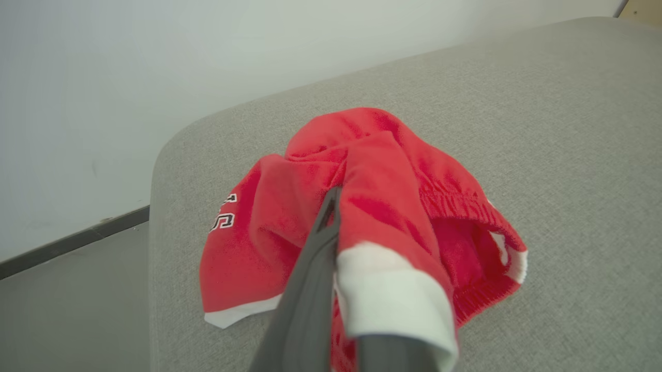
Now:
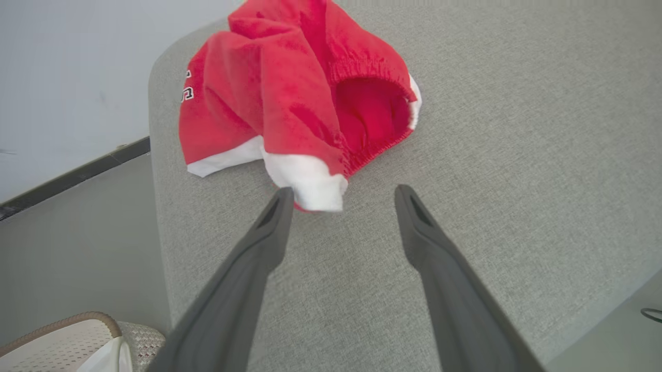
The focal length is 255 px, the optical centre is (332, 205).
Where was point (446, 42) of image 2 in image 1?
[499, 153]
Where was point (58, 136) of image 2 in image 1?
[35, 210]
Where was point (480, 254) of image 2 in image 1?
out of view
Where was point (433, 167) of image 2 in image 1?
[535, 326]
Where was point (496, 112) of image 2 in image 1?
[583, 243]
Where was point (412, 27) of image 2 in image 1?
[459, 134]
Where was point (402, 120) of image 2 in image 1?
[497, 269]
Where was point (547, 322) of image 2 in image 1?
out of view
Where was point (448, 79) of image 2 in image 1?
[516, 199]
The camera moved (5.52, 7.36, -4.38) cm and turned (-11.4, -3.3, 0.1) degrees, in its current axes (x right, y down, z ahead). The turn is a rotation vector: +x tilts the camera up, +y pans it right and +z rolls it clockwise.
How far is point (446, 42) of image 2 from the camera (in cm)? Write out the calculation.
Match in image 1: (499, 153)
Lens distortion: small
Without the rotation = (499, 153) rotated by (11.4, 3.3, -0.1) degrees = (533, 93)
Disparity in x = 533 - 446 = 87 px
Pixels from centre = 533 - 332 = 201 px
Depth = (focal length × move right - pixels from centre × move ahead) / disparity = (255 × 5.52 - 201 × (-4.38)) / 87 = (1407.6 - (-880.38)) / 87 = 2287.98 / 87 = 26.3 cm
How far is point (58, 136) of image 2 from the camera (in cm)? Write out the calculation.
Match in image 1: (35, 210)
Lens distortion: too large to triangulate
Depth ≈ 56.7 cm
